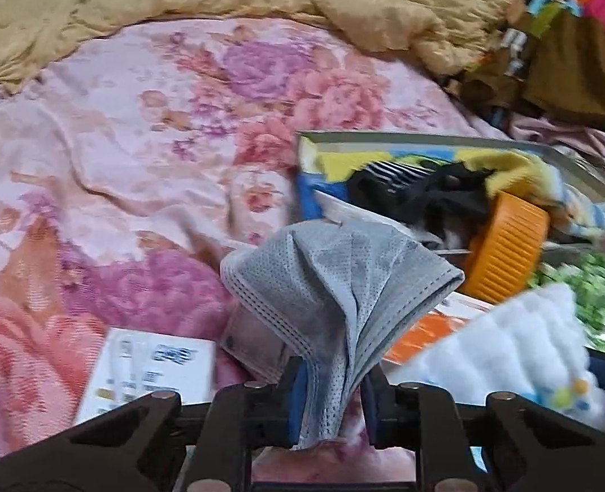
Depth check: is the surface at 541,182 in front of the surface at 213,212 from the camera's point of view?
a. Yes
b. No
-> a
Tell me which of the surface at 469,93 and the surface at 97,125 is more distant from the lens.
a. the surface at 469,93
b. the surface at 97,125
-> a
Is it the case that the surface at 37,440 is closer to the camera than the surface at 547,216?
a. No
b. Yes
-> b
